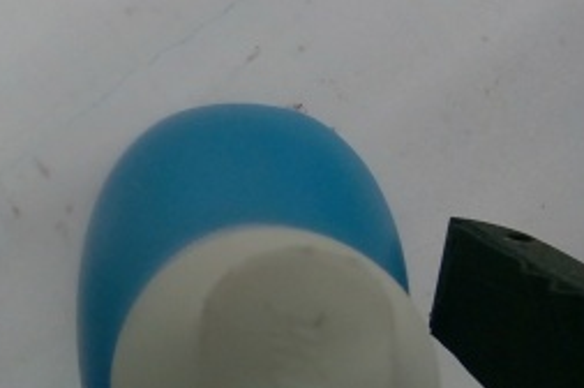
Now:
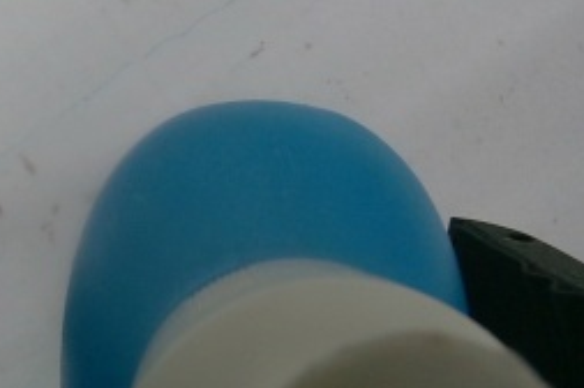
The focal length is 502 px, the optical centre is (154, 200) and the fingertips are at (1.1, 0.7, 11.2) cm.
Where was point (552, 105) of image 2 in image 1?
[537, 96]
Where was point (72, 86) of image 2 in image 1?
[81, 93]
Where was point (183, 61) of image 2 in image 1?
[184, 66]
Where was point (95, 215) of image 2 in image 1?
[99, 206]
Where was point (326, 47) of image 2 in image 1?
[319, 49]
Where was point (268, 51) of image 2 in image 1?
[264, 55]
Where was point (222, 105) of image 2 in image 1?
[211, 105]
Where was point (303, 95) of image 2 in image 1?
[298, 95]
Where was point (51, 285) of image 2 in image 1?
[67, 280]
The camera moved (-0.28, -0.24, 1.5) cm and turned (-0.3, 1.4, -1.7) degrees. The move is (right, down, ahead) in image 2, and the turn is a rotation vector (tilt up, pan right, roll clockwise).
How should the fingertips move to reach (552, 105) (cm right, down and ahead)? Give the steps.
Match in image 1: (537, 96)
Lens distortion: small
Corrected for the turn = (537, 96) rotated by (0.3, -1.4, 1.7) degrees = (521, 106)
Shift in x = 521 − 552 = -31 px
Pixels from centre = 521 − 154 = 367 px
Depth = (focal length × move right − pixels from centre × move ahead) / shift = (502 × (-0.28) − 367 × 1.5) / (-31) = (-140.56 − 550.5) / (-31) = -691.06 / (-31) = 22.3 cm
Right of the camera ≈ 17.9 cm
Down from the camera ≈ -4.3 cm
Offset = (right, down, depth) − fingertips = (17.9, -4.3, 22.3) − (1.1, 0.7, 11.2) = (16.8, -5.0, 11.1) cm
Between the fingers? no
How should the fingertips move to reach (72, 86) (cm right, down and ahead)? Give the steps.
Match in image 1: (81, 93)
Lens distortion: small
Corrected for the turn = (81, 93) rotated by (0.3, -1.4, 1.7) degrees = (72, 88)
Shift in y = 88 − 86 = 2 px, too small to triangulate
Depth by eye ≈ 22.2 cm
Right of the camera = (x − centre x) × depth / focal length = (72 − 154) × 22.2 / 502 = -3.6 cm
Down from the camera = (y − centre y) × depth / focal length = (86 − 200) × 22.2 / 502 = -5.0 cm
Offset = (right, down, depth) − fingertips = (-3.6, -5.0, 22.2) − (1.1, 0.7, 11.2) = (-4.7, -5.7, 11.0) cm
Between the fingers? no
